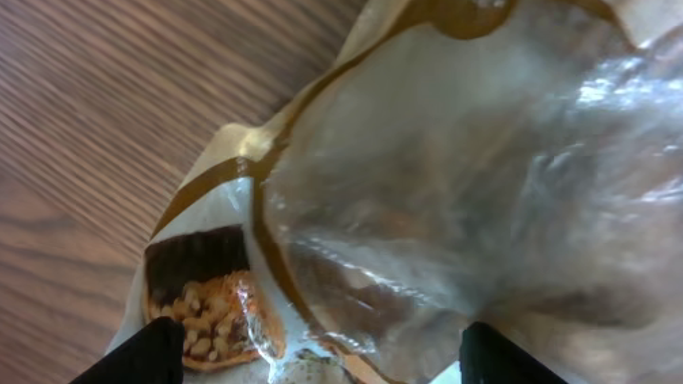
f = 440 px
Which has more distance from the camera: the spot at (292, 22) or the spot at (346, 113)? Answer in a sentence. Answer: The spot at (292, 22) is the farther one.
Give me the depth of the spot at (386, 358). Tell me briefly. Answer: 100 mm.
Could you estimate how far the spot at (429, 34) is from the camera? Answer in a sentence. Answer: It's 89 mm away.
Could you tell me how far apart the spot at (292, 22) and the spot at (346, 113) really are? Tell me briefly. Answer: About 39 mm, straight-line.
